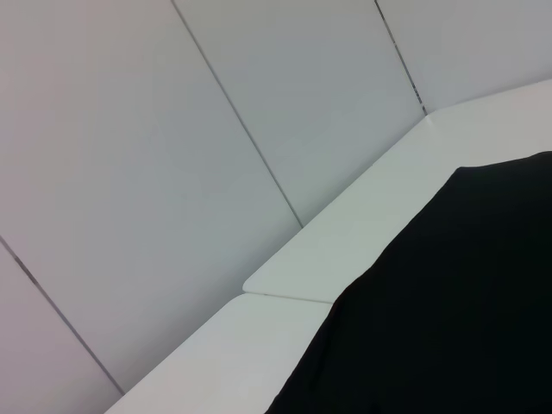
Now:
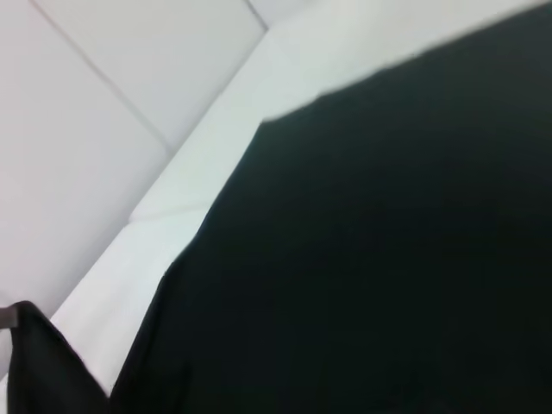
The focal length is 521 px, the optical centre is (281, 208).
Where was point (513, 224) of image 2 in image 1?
out of view
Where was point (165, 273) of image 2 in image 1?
[287, 389]
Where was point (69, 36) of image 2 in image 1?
[228, 79]
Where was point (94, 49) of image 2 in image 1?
[249, 97]
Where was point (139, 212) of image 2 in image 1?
[255, 285]
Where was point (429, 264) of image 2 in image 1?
out of view
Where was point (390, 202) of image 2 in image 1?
out of view
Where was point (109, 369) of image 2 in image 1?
out of view
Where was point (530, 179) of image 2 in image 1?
out of view
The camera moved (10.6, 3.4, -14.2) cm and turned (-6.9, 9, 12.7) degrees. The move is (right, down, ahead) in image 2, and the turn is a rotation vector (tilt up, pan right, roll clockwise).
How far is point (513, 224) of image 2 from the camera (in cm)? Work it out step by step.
Same point in image 1: out of view, so can't triangulate
Estimated depth ≈ 36.4 cm
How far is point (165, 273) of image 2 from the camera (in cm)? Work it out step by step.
Same point in image 1: (287, 389)
Lens distortion: small
Corrected for the turn = (287, 389) rotated by (6.9, -9, -12.7) degrees = (238, 326)
Disparity in x = 238 - 165 = 73 px
Pixels from centre = 238 - 281 = -43 px
Depth = (focal length * move right - pixels from centre * move ahead) / disparity = (521 * 10.6 - (-43) * (-14.2)) / 73 = (5522.6 - 610.6) / 73 = 4912 / 73 = 67.3 cm
